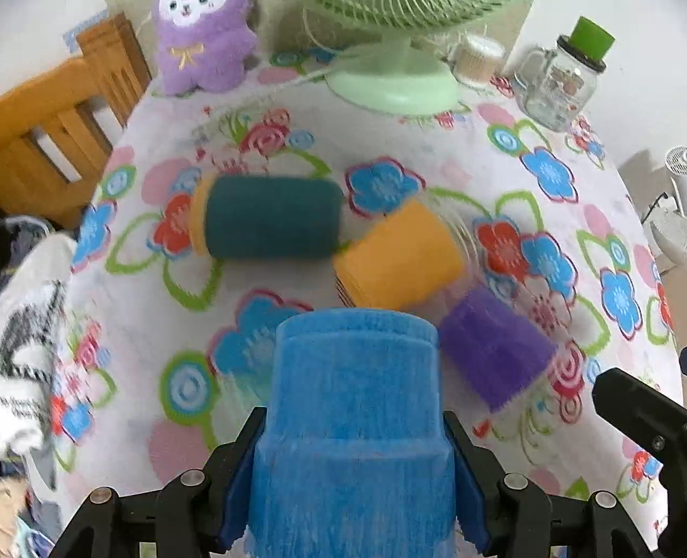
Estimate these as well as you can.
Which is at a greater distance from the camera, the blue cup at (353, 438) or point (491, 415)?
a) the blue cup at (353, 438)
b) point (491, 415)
b)
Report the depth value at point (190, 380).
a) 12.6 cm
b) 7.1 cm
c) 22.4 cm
c)
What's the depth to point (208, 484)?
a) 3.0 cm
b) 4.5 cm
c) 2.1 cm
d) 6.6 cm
d)
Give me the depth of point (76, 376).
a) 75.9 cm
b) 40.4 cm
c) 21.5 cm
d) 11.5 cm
c)
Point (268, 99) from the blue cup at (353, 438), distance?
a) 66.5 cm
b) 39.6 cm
b)
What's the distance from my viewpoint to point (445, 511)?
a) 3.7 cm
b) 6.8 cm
b)
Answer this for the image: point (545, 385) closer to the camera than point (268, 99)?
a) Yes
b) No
a)
